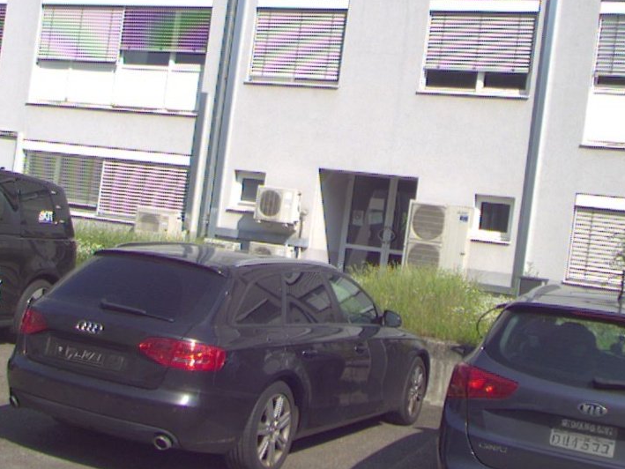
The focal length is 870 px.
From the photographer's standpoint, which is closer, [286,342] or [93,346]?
[93,346]

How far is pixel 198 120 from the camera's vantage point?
17106 millimetres

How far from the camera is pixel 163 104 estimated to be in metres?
17.7

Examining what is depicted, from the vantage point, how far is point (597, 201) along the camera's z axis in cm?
1425

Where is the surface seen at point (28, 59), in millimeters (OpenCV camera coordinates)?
(-6190, -3654, 18783)

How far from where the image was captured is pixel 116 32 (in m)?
18.1

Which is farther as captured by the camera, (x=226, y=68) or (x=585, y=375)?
(x=226, y=68)

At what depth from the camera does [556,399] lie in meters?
4.30

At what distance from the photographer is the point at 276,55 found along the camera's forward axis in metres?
16.7

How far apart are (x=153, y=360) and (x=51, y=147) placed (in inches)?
567

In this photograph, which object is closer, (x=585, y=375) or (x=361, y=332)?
(x=585, y=375)

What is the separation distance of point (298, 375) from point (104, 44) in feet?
45.7

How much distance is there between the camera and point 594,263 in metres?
14.3

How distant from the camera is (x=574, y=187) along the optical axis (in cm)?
1440

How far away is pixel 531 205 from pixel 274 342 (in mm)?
9753

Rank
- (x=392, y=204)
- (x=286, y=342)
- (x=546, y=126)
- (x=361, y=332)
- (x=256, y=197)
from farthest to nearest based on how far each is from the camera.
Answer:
(x=392, y=204) > (x=256, y=197) > (x=546, y=126) > (x=361, y=332) > (x=286, y=342)

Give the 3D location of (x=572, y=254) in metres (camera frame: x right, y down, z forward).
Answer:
(4.25, 0.31, 14.43)

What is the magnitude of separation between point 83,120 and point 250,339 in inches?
543

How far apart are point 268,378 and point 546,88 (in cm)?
1055

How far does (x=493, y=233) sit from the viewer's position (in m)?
15.0

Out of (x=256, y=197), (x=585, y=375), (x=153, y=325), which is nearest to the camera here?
(x=585, y=375)

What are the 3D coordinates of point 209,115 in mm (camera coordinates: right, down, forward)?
(-2034, -2235, 17033)

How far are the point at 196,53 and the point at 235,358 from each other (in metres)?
12.9
